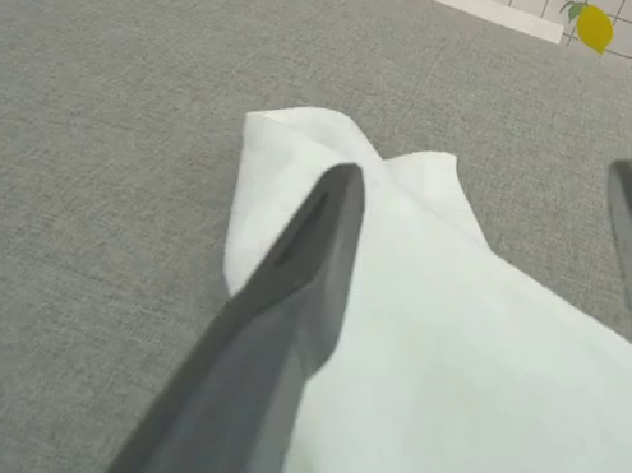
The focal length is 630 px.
Q1. what depth is pixel (347, 97) at
A) 6.0in
B) 11.1in
A1. B)

Q2. Is pixel (476, 137) more distant from the camera than 20in?
A) No
B) Yes
A2. A)

Q3. camera to pixel (478, 324) distance pls
A) 7.4in
B) 3.7in
A3. A)

Q4. I need the depth offset of pixel (233, 21) relative to pixel (102, 349), please.
A) 5.2in
B) 9.8in
A4. A)

Q5. Give the depth of pixel (52, 323) relative to the camera.
A) 13.8in
B) 7.8in
C) 24.4in
D) 4.4in
A5. B)

Q6. Give me the range from the camera to pixel (623, 449).
A) 2.1in
B) 1.2in
C) 3.7in
D) 6.6in
A6. D)

Q7. I'm wondering how far pixel (52, 323) is from pixel (347, 97).
A) 20.2in
B) 3.1in
C) 5.8in
D) 10.9in
A7. C)

